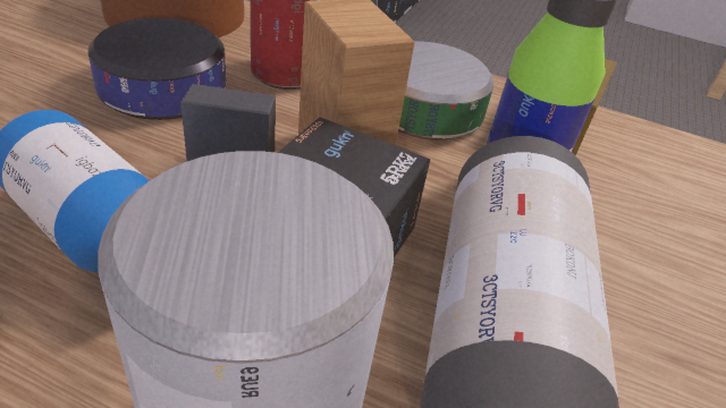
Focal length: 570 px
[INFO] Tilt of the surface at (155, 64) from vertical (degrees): 90°
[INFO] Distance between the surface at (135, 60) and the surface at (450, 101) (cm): 19.8 cm
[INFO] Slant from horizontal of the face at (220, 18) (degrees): 90°
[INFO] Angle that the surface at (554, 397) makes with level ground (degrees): 4°
